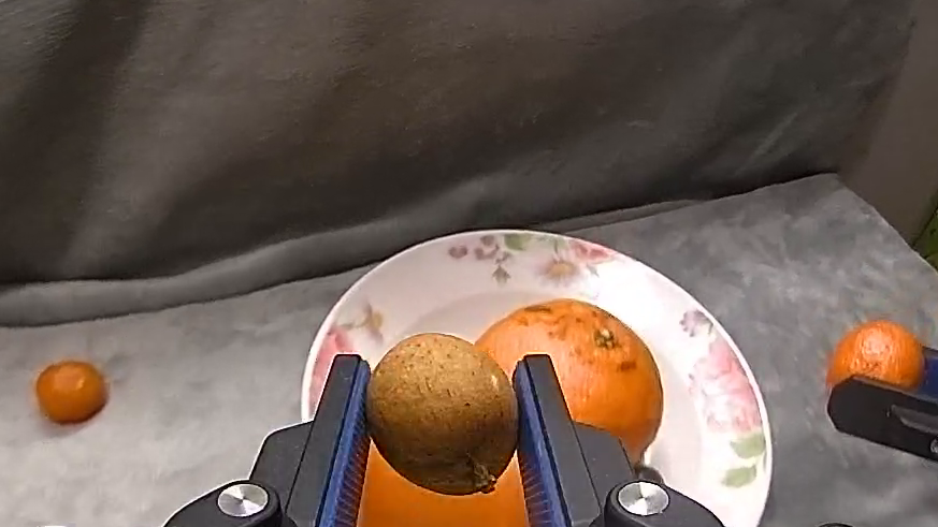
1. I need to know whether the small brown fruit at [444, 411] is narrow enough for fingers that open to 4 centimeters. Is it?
yes
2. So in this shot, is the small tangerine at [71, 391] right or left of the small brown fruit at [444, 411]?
left
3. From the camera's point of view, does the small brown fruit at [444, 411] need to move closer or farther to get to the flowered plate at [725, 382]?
farther
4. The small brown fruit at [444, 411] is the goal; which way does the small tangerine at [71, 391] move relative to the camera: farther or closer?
closer
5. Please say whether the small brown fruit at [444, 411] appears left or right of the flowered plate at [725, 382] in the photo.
left
